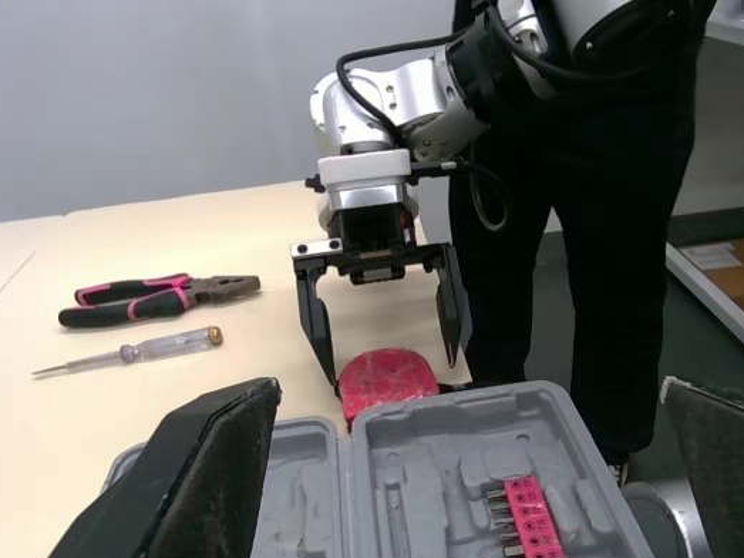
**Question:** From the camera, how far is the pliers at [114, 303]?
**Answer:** 437 millimeters.

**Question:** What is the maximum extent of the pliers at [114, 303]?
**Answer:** 154 millimeters.

